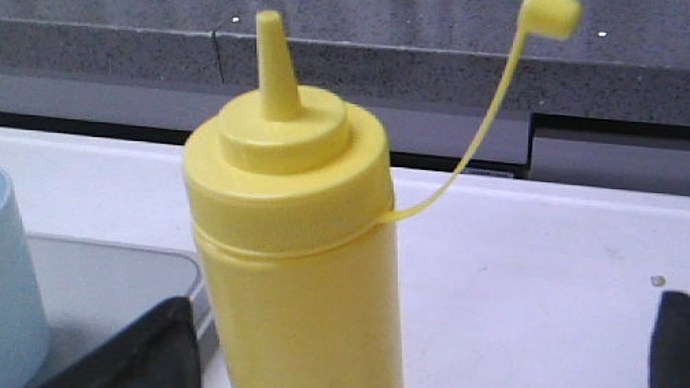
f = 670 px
### If a horizontal line sweeps down the photo from its top edge, which would it touch first, the yellow squeeze bottle located at [286, 173] or the cup located at [18, 321]? Answer in JSON.
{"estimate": "the yellow squeeze bottle"}

### Suppose a bug flipped the camera feed horizontally. Would the yellow squeeze bottle located at [286, 173] then show up to the right or left of the cup located at [18, 321]? Answer in JSON.
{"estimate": "left"}

### Facing the same way as the lens, would the cup located at [18, 321] be off to your right or left? Answer in JSON.
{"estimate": "left"}

